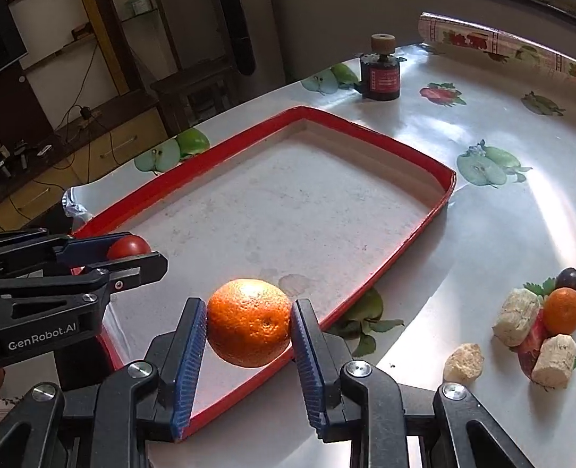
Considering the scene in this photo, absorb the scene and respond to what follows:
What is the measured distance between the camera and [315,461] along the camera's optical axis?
157 mm

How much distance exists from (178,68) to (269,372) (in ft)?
6.920

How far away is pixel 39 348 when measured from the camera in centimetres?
10.3

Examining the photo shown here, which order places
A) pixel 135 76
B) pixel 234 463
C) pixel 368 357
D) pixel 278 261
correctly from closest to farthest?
pixel 234 463 → pixel 368 357 → pixel 278 261 → pixel 135 76

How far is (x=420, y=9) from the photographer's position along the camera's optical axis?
1.156m

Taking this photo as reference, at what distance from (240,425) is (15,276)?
0.168m

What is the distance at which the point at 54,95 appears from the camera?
149.6 centimetres

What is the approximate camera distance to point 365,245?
0.254 m

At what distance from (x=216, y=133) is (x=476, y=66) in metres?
0.505

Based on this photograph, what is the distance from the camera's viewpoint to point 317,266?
245 mm

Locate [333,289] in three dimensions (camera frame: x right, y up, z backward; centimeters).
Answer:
(3.3, -3.9, -23.1)

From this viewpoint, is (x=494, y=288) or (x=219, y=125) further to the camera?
(x=219, y=125)

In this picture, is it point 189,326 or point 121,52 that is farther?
point 121,52

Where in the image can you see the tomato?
[129,247]

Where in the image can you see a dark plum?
(570, 280)

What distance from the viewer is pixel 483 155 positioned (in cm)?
31.9

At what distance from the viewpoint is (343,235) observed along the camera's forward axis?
0.865 feet

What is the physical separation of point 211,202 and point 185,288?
0.098 metres

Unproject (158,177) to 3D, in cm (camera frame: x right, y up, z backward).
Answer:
(-12.3, 5.4, -29.1)
